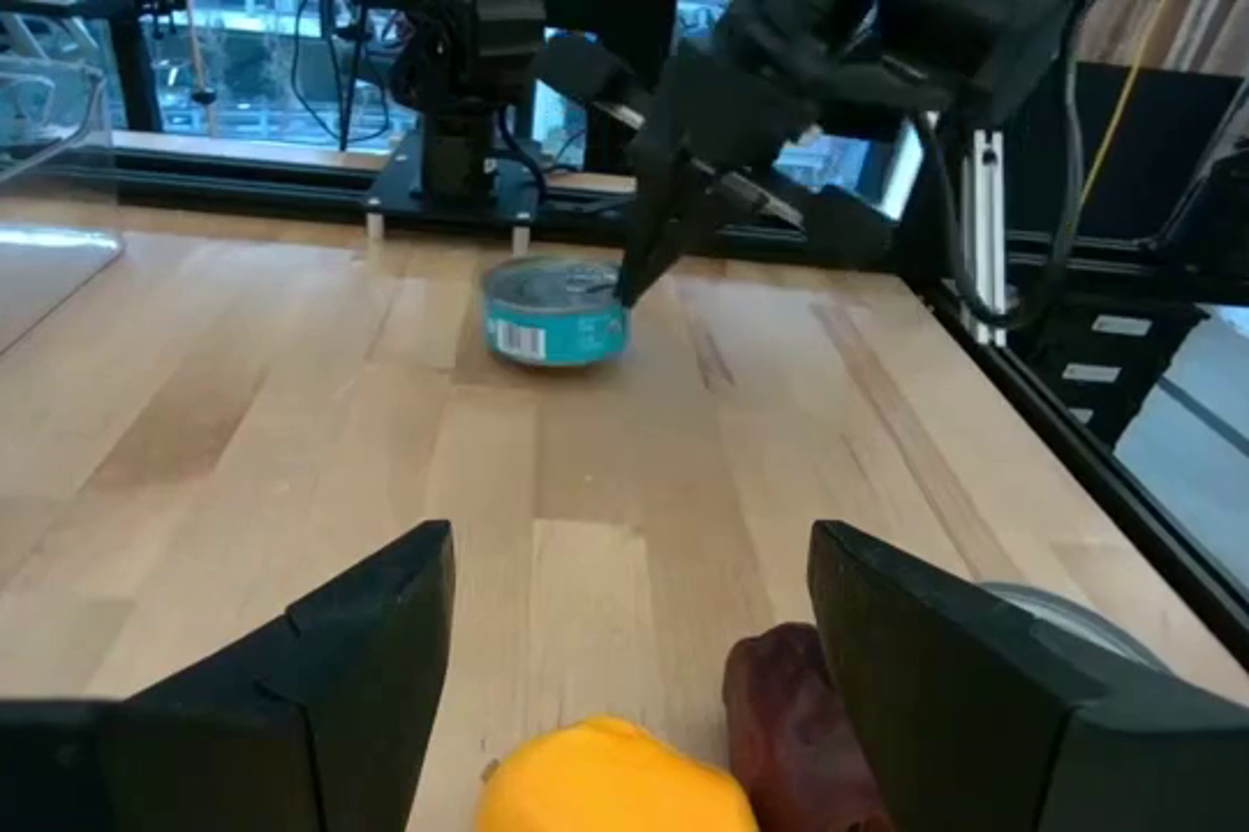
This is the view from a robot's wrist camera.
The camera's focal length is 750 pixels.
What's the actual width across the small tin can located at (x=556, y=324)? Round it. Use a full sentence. The small tin can located at (x=556, y=324) measures 8 centimetres across.
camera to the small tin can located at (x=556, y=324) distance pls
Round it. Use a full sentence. The small tin can located at (x=556, y=324) has a depth from the camera of 41 centimetres.
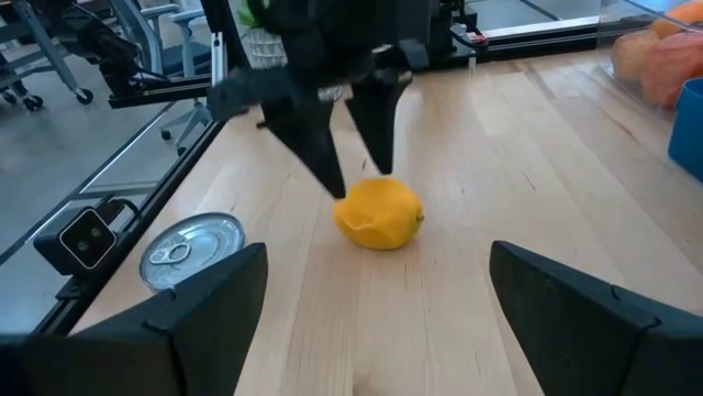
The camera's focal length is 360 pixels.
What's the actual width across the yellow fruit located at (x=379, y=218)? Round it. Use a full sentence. The yellow fruit located at (x=379, y=218) measures 6 centimetres across.
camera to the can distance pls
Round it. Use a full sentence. The can has a depth from the camera of 30 centimetres.
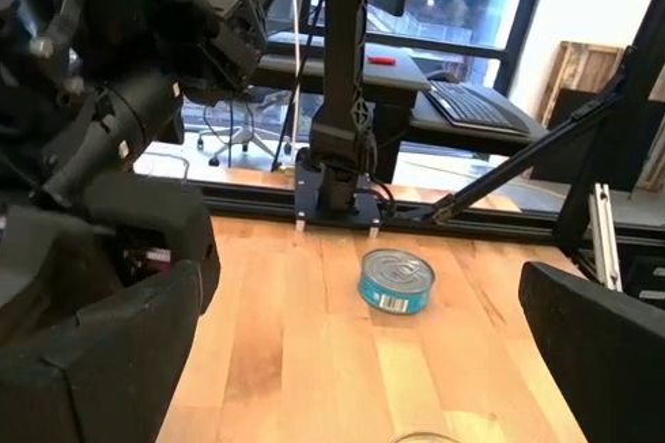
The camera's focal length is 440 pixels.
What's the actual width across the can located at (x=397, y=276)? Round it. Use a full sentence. The can located at (x=397, y=276) measures 8 centimetres across.
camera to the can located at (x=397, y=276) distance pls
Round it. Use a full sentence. The can located at (x=397, y=276) has a depth from the camera of 51 centimetres.
